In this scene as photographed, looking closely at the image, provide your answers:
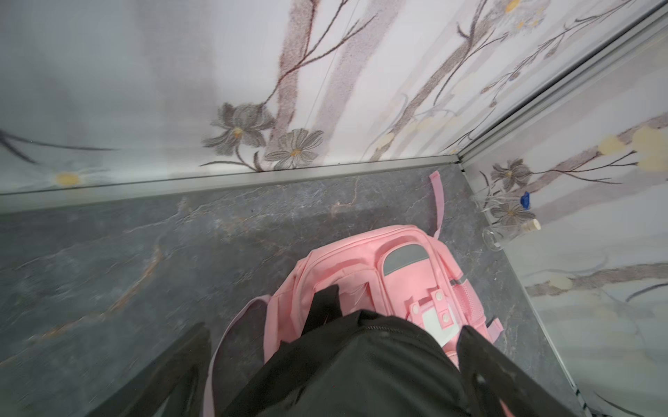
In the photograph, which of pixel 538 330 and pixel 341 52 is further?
pixel 538 330

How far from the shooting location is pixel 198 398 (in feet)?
0.27

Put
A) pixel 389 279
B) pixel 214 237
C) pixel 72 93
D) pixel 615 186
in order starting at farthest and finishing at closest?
pixel 615 186 → pixel 389 279 → pixel 214 237 → pixel 72 93

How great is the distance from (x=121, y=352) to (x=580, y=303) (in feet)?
3.00

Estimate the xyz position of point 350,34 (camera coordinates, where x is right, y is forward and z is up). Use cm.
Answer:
(1.3, 25.6, 17.6)

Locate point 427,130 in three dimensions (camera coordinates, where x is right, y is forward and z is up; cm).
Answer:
(20.2, 53.2, 16.1)

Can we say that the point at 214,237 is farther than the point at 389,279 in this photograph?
No

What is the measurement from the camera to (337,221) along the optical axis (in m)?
0.43

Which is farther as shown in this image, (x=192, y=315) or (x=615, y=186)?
(x=615, y=186)

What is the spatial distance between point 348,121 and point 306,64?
0.14 meters

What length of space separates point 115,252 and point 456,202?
0.70 meters

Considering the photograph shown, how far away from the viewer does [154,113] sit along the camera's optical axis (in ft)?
0.80

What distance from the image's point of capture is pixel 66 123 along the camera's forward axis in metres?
0.22

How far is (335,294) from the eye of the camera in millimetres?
287

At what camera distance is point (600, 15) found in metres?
0.42

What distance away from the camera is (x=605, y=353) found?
0.57m

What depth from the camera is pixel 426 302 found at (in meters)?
0.37

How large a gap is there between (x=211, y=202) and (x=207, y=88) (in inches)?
6.00

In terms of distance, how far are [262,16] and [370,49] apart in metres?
0.13

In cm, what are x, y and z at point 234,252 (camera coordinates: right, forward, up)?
(-14.5, 32.5, -6.1)

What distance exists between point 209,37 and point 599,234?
2.699ft

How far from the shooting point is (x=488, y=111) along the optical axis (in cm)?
57.0

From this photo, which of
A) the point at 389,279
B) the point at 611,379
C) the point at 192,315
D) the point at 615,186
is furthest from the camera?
the point at 611,379
